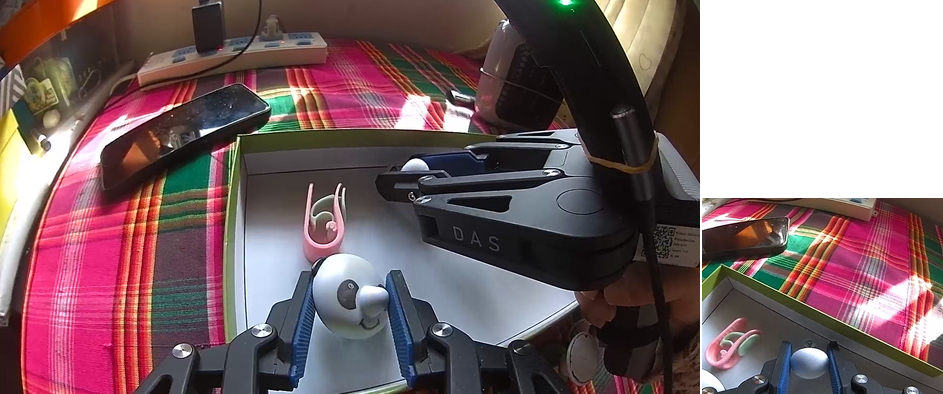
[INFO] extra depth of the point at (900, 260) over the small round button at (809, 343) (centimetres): 8.0
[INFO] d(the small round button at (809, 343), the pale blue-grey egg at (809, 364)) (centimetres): 2.7
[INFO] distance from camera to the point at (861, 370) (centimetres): 12.3
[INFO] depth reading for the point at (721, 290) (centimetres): 14.5
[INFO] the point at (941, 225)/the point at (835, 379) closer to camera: point at (835, 379)
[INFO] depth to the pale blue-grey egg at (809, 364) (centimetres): 9.9
